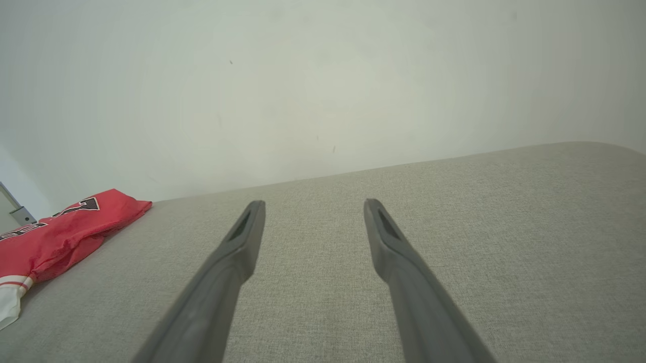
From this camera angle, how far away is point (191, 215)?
439 mm

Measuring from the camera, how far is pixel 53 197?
88.1cm

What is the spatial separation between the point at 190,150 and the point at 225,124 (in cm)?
14.7

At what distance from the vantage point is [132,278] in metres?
0.312

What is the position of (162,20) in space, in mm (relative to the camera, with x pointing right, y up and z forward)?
(-368, 410, 533)

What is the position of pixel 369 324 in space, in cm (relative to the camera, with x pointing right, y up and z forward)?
(3.5, -9.9, 19.5)

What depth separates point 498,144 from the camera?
1.755 feet

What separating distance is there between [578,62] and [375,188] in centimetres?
47.9

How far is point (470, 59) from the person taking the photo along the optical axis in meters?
0.472

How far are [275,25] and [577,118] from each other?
0.652 metres

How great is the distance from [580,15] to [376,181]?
0.484 m

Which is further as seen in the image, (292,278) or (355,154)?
(355,154)

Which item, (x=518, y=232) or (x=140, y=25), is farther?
(x=140, y=25)

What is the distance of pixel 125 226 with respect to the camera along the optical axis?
47.6cm

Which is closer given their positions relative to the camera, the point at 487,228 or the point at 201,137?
the point at 487,228

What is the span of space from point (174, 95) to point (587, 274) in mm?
798

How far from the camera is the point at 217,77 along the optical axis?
57.2 centimetres

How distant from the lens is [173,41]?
550 millimetres

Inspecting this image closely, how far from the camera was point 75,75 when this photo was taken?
0.631m

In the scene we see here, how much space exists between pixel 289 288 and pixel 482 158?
1.217 feet

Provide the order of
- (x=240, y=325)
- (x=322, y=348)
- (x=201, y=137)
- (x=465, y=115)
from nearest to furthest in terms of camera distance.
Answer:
(x=322, y=348), (x=240, y=325), (x=465, y=115), (x=201, y=137)

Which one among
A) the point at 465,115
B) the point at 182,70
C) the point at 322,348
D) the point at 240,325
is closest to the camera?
the point at 322,348

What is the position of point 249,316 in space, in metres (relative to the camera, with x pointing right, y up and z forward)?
(-0.070, -0.107, 0.226)
